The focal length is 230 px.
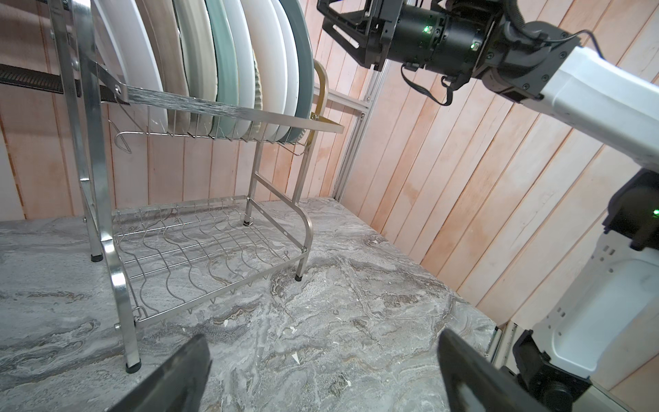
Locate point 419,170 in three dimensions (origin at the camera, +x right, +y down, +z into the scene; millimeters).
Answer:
(347, -139, 826)

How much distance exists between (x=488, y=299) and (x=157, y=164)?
0.998m

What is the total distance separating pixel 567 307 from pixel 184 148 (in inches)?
32.12

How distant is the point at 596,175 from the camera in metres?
0.544

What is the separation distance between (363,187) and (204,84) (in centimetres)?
80.9

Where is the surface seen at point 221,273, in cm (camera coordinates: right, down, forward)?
(-21.0, 11.9, 47.9)

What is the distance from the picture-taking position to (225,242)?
56.6 centimetres

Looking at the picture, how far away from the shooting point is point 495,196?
0.679 metres

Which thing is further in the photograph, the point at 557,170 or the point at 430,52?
the point at 557,170

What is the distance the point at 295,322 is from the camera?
1.436 feet

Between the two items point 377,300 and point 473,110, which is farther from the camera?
point 473,110

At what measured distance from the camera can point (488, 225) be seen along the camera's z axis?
695 millimetres

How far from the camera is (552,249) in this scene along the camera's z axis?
23.76 inches

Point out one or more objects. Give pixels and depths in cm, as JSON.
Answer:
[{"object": "dish rack", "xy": [228, 107], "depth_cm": 23.4}]

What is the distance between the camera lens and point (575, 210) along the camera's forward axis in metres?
0.570

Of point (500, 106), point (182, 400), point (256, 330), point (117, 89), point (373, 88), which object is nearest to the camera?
point (182, 400)

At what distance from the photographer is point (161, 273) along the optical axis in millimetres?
439

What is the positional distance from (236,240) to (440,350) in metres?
0.560
